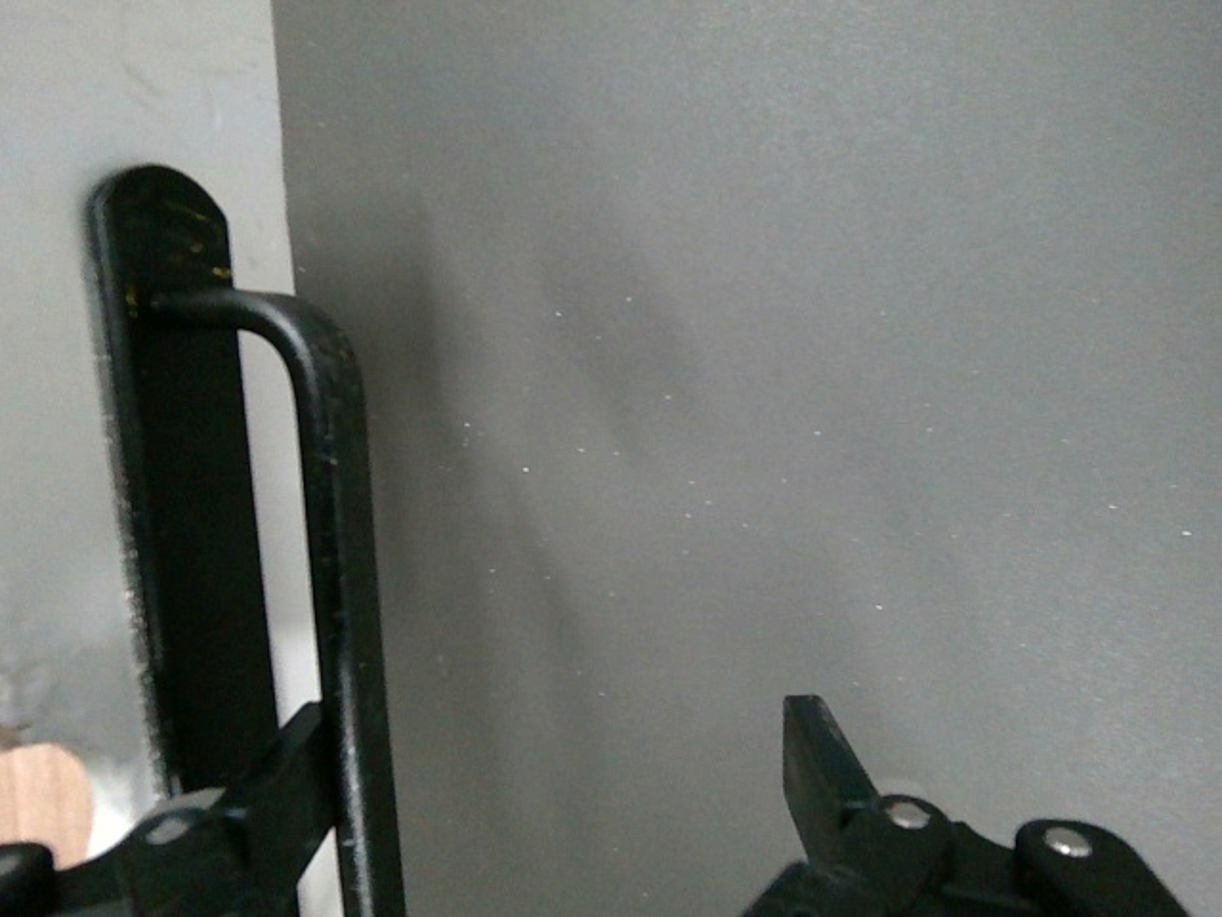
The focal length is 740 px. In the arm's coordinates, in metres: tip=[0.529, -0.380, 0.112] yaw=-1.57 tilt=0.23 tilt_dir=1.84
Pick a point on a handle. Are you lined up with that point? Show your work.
Handle: pixel (335, 574)
Spot straight below the gripper: (659, 583)
Gap right in the picture: about -0.032 m
Gap up in the picture: about 0.048 m
Picture right, in the arm's axes = (cos(yaw), sin(yaw)) = (cos(-1.57), sin(-1.57)) = (0.001, -1.000)
Picture up, in the arm's axes = (-sin(yaw), cos(yaw)) = (1.000, 0.001)
Move = gap right * picture right + gap up * picture up = -0.032 * (0.001, -1.000) + 0.048 * (1.000, 0.001) = (0.048, 0.032) m
Goal = tip + move = (0.529, -0.380) + (0.048, 0.032) = (0.577, -0.348) m
Length of the move = sqrt(0.048^2 + 0.032^2) = 0.058 m
Lined up (within 0.02 m)? 0.058 >= 0.02, so no
